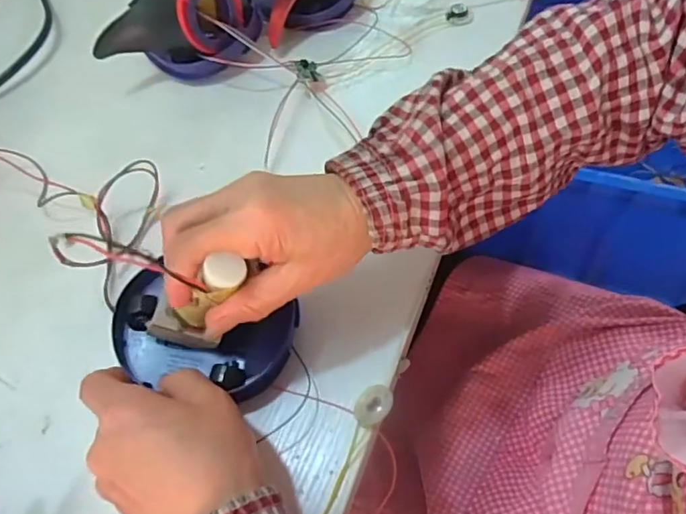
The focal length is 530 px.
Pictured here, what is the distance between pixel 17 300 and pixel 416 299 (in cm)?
28.0

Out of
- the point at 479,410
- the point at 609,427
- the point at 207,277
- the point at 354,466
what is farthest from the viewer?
the point at 479,410

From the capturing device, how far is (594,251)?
2.250 feet

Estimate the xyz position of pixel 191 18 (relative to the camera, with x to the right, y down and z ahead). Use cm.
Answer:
(-11.9, -19.1, 46.6)

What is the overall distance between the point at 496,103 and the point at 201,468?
24.1 cm

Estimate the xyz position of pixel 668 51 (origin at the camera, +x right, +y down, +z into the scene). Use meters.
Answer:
(0.170, -0.106, 0.274)

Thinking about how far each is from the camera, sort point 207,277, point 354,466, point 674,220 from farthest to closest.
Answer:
point 674,220 > point 354,466 > point 207,277

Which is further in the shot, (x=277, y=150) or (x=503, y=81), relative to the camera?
(x=277, y=150)

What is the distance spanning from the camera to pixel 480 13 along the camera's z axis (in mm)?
521

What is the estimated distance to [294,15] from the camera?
0.524 metres

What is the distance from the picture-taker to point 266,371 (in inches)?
12.99

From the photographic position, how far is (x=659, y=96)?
0.287 metres

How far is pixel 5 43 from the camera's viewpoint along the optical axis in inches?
21.70

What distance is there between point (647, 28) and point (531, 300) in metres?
0.325

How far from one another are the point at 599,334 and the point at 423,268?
23.3cm

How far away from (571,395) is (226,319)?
343 millimetres

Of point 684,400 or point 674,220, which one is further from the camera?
point 674,220

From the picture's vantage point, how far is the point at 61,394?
354mm

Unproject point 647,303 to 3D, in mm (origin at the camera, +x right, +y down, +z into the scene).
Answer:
(298, 45, 494)

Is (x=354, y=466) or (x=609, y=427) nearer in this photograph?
(x=354, y=466)

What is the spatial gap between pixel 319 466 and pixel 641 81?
0.941 ft

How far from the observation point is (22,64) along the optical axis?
52.5 centimetres

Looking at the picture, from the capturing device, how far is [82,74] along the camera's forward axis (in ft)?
1.592
